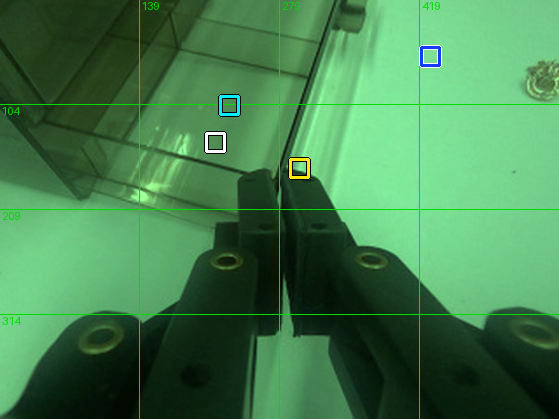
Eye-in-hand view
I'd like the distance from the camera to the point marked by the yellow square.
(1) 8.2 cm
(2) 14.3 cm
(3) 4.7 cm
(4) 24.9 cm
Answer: (2)
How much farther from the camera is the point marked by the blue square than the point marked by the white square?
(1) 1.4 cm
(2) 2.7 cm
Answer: (2)
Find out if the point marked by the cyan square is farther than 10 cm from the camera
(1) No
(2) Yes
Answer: (2)
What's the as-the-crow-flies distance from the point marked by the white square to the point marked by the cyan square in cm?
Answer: 2.0 cm
